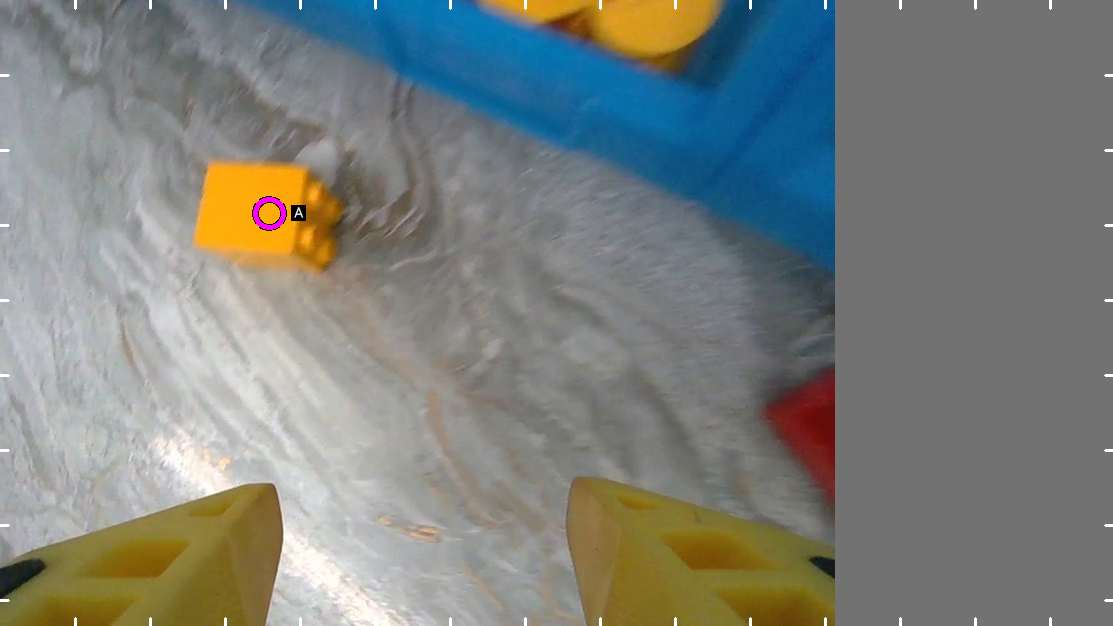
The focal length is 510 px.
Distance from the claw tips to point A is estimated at 5 in.
